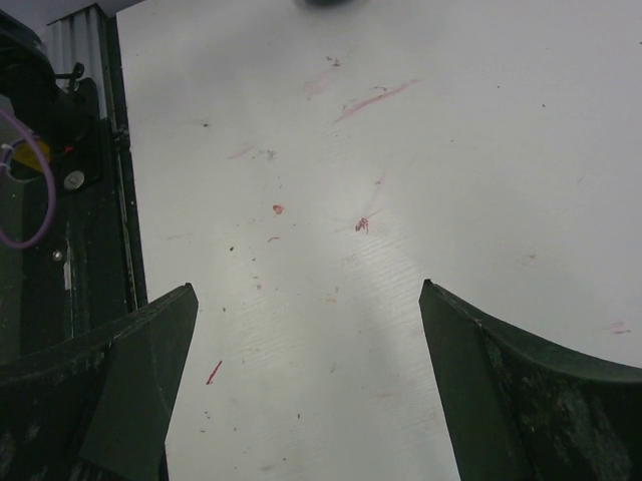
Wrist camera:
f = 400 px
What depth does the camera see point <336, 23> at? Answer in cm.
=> Roughly 52.0 centimeters from the viewpoint.
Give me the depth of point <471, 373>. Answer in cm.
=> Around 9.9 centimeters.
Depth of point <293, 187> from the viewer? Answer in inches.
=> That's 16.7 inches.
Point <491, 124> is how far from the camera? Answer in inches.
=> 16.0 inches, roughly.
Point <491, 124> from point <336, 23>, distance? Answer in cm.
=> Best guess: 25.7 centimeters.
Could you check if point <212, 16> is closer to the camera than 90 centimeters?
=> yes
